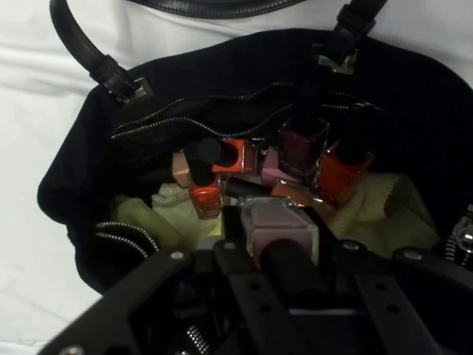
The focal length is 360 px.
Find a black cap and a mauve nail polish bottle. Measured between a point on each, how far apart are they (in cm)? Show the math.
Black cap: at (218, 153), depth ≈ 24.7 cm
Mauve nail polish bottle: at (303, 132), depth ≈ 24.0 cm
Difference in the image plane ≈ 5.8 cm
Depth difference = 24.7 - 24.0 = 0.7 cm
Total distance = sqrt(difference in the image plane^2 + depth difference^2) = sqrt(5.8^2 + 0.7^2) = 5.8 cm
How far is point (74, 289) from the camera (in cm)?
44.4
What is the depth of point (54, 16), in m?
0.21
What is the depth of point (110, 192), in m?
0.31
